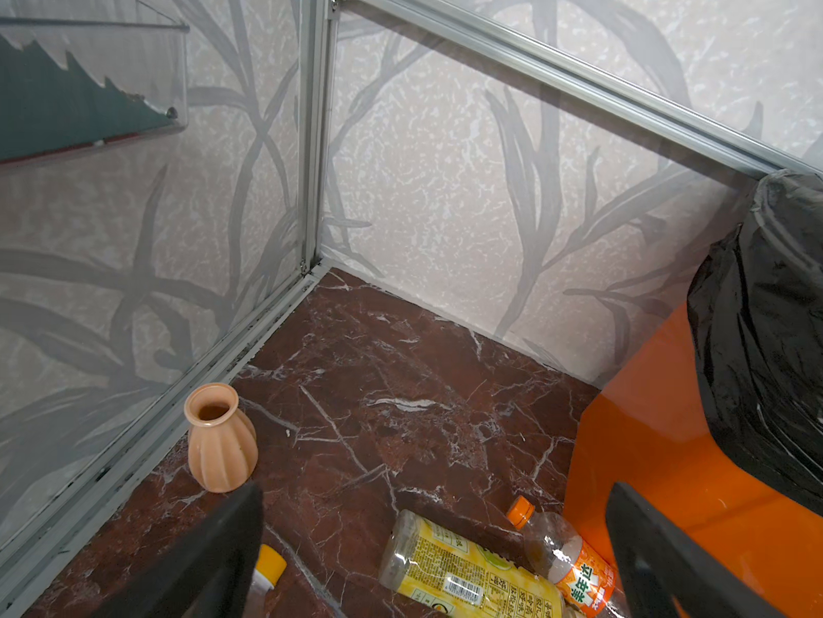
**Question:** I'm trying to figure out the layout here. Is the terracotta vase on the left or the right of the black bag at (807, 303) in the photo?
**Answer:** left

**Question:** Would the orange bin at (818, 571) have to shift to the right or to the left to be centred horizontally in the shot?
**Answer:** left

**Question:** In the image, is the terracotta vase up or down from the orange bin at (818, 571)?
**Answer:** up

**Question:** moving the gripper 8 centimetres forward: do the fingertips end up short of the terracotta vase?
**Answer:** Yep.

